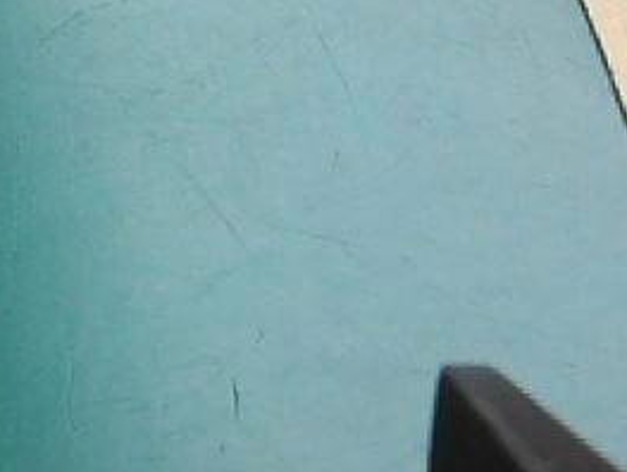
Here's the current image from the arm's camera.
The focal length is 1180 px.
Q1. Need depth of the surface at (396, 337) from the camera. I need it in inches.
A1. That's 10.8 inches.

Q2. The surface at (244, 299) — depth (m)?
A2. 0.276 meters from the camera.

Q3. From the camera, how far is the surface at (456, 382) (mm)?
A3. Maybe 116 millimeters.

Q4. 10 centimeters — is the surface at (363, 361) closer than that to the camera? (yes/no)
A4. No

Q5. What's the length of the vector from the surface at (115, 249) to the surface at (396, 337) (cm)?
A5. Estimated: 6.9 centimeters.

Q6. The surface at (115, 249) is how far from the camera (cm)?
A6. About 28.0 centimeters.

